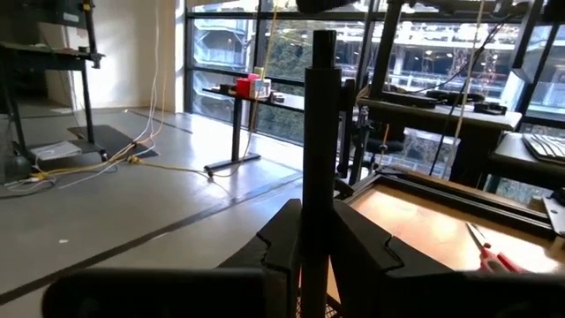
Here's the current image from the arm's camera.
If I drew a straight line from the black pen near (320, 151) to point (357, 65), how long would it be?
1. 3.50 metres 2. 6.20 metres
1
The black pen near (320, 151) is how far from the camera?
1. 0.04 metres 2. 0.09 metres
2
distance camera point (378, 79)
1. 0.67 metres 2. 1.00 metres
2
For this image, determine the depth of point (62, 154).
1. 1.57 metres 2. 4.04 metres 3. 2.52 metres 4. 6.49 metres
3
